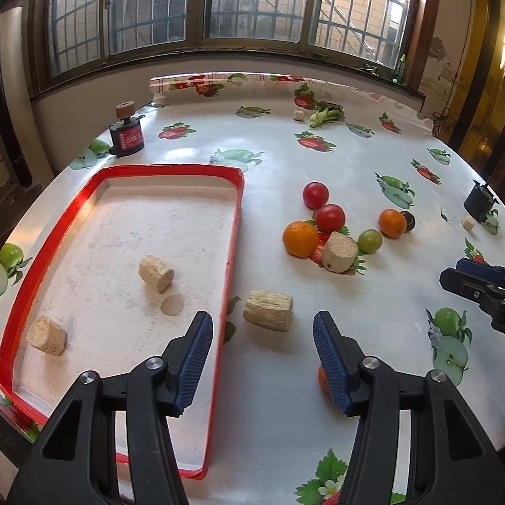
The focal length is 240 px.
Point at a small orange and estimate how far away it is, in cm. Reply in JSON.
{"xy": [301, 239], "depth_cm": 21.8}
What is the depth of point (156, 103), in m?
0.506
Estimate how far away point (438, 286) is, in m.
0.227
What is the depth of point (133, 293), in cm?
18.9
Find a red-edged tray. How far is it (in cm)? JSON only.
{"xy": [68, 220], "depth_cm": 21.0}
